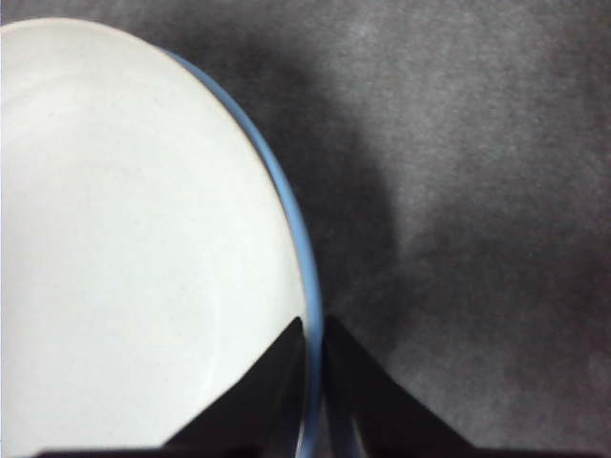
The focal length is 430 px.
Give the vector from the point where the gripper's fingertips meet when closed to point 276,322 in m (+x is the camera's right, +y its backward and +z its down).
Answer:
(-0.012, -0.005, -0.001)

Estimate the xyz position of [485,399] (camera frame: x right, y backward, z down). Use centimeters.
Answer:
(4.9, -12.4, 4.9)

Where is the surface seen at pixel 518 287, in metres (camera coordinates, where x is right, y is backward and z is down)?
(0.059, -0.123, 0.017)

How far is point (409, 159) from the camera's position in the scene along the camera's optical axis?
0.455 feet

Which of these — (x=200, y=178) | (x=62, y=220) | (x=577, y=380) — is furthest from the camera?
(x=62, y=220)

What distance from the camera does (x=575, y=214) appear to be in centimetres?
12.0

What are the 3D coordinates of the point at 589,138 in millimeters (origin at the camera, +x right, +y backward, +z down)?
(77, -120, -25)

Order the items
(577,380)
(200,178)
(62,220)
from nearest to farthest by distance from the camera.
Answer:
(577,380), (200,178), (62,220)

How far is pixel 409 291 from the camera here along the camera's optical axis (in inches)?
5.30

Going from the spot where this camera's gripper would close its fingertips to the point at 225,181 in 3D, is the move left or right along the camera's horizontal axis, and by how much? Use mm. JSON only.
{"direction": "left", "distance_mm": 28}

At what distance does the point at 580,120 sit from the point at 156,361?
15.2 cm

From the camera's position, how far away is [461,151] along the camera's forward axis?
0.133m

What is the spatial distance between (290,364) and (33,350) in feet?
0.429

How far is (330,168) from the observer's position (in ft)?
0.488

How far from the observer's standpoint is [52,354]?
0.166m

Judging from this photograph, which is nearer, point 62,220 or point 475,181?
point 475,181

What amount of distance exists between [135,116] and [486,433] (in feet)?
0.477

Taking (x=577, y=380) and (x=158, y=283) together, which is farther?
(x=158, y=283)

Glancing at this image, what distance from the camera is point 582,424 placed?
0.374ft

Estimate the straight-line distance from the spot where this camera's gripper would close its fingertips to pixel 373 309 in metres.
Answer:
0.024

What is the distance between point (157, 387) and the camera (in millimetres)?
149

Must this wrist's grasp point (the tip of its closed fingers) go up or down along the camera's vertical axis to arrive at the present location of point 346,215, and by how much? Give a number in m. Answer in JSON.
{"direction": "up", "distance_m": 0.034}

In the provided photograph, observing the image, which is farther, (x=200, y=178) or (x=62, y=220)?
(x=62, y=220)

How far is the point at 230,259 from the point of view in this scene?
0.136m

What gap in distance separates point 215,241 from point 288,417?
0.066 m

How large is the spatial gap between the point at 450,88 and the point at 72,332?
0.160 metres
